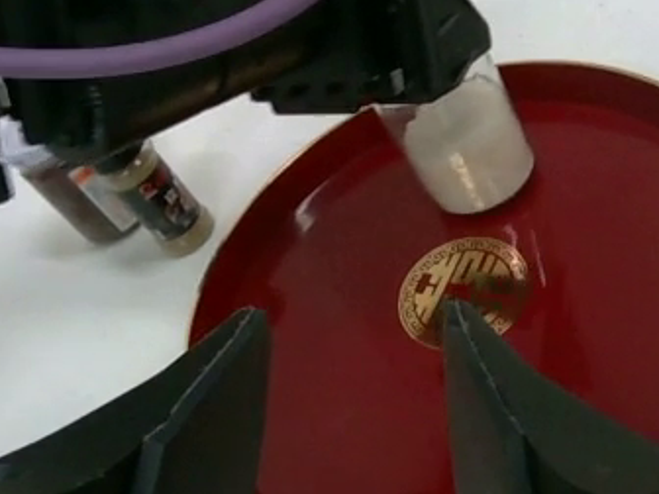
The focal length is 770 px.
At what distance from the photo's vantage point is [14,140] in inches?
9.14

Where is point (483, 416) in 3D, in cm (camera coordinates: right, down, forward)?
(1.8, 2.0, 9.1)

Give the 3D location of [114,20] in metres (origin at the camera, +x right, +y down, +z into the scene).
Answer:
(-0.062, -0.065, 0.224)

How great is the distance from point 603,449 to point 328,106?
0.250 m

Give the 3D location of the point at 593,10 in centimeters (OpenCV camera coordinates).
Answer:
(17.5, -15.7, 49.7)

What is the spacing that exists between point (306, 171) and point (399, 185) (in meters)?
0.062

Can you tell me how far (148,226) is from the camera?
501 millimetres

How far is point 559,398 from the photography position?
3.69 inches

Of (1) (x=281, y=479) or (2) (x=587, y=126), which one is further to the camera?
(2) (x=587, y=126)

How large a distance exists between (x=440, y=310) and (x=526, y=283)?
0.046 m

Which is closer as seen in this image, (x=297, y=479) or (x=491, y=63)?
(x=297, y=479)

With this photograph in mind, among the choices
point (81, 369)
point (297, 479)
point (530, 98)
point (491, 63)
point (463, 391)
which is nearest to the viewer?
point (463, 391)

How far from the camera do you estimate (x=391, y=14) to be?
0.952ft

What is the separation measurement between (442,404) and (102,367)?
227mm

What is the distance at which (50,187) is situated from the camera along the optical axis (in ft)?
1.702

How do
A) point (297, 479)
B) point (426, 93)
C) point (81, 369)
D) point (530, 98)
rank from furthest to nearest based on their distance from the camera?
1. point (81, 369)
2. point (530, 98)
3. point (297, 479)
4. point (426, 93)

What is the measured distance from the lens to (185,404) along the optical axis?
95 mm

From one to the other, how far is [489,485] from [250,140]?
1.646 feet

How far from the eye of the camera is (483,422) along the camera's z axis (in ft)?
0.297

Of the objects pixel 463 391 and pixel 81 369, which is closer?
pixel 463 391

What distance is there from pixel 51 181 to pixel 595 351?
0.358 metres

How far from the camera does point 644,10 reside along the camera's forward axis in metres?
0.475

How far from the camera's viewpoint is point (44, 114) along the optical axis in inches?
9.12
